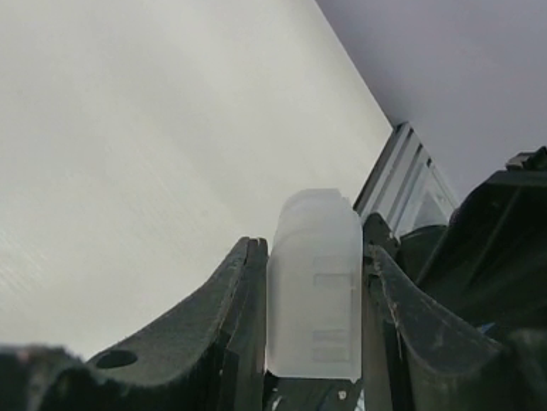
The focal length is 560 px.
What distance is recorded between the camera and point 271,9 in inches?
25.95

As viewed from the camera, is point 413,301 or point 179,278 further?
point 179,278

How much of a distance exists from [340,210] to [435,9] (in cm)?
66.2

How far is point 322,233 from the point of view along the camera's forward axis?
0.13 m

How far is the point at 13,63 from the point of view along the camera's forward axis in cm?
41.1

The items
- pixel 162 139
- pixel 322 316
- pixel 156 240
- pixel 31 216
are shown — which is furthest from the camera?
pixel 162 139

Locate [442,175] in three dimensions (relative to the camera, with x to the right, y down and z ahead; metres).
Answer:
(0.274, -0.049, 0.879)

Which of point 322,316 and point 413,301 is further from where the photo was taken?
point 322,316

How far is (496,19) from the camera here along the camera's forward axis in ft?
2.26

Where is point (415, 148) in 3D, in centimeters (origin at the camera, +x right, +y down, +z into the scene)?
(22.1, -8.9, 84.4)

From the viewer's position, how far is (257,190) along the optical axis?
564 mm

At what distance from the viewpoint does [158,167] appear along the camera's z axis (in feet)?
1.58

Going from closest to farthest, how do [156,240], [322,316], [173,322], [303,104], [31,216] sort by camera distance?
[173,322] → [322,316] → [31,216] → [156,240] → [303,104]

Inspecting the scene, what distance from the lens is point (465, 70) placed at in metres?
0.75

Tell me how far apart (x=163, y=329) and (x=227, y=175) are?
1.486ft

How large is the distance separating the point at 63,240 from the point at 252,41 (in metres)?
0.32

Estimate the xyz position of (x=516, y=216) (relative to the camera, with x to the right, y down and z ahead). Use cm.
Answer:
(9.1, 0.4, 20.1)

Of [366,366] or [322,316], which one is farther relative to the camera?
[322,316]

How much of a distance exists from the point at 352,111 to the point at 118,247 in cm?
40.5

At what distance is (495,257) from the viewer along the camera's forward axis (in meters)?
0.20

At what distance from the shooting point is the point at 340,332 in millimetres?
136

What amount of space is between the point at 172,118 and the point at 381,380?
1.473ft

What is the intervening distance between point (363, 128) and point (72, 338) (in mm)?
478
